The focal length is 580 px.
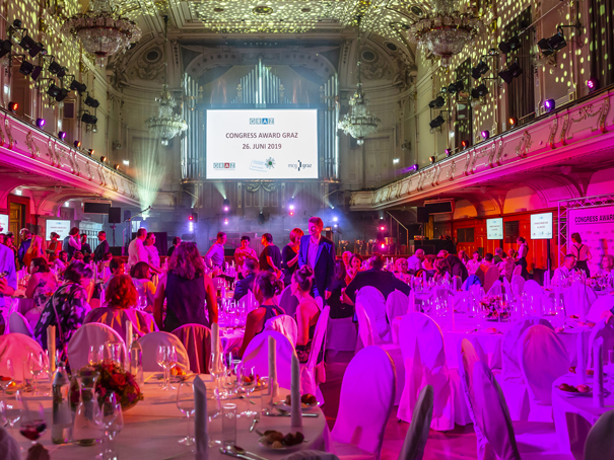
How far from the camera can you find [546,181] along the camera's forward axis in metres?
12.4

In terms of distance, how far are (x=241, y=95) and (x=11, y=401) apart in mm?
19820

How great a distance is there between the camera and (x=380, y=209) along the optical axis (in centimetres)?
2075

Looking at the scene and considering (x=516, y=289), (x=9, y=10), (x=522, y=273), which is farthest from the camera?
(x=9, y=10)

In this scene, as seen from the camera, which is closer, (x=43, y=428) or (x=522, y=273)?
(x=43, y=428)

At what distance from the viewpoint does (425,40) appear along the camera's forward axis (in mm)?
10597

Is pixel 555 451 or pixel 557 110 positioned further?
pixel 557 110

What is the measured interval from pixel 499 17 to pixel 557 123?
5296 millimetres

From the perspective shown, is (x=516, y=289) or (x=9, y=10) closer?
(x=516, y=289)

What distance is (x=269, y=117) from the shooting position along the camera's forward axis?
20.2 meters

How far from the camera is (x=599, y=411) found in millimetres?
2475

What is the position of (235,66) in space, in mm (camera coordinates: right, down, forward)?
(-2661, -6117, 21206)

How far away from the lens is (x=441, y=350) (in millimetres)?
4384

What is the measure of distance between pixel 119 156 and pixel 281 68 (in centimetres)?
687

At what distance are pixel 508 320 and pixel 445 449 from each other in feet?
5.28

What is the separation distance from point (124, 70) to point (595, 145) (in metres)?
16.4

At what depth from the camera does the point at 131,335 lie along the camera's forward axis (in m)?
3.44

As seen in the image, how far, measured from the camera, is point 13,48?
12.1 meters

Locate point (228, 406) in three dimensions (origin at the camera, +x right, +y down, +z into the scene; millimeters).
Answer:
(-274, 616, 1996)

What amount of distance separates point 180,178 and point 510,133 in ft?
41.6

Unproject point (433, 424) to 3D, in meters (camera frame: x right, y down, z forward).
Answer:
(0.94, 1.45, 4.43)

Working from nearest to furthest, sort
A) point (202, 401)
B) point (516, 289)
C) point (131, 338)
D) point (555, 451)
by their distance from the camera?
point (202, 401), point (555, 451), point (131, 338), point (516, 289)

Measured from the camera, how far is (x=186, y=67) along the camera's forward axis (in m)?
20.6
